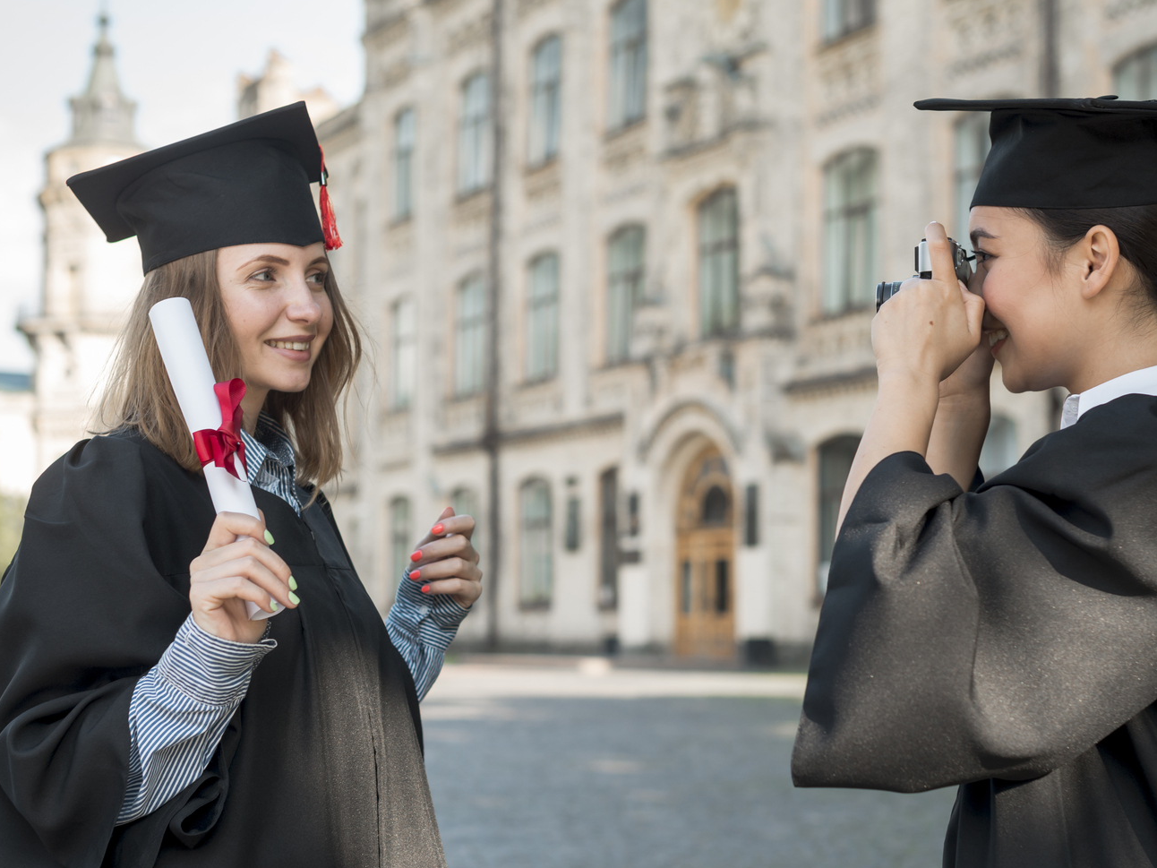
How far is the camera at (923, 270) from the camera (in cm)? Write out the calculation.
Endpoints: (876, 289), (986, 254)
True size ≈ 9.7 cm
Size in pixels = √((986 - 876)² + (289 - 254)²) = 115 px
Focal length ≈ 2290 px
Distance = focal length · true size / size in pixels = 2290 · 9.7 / 115 = 193.2 cm
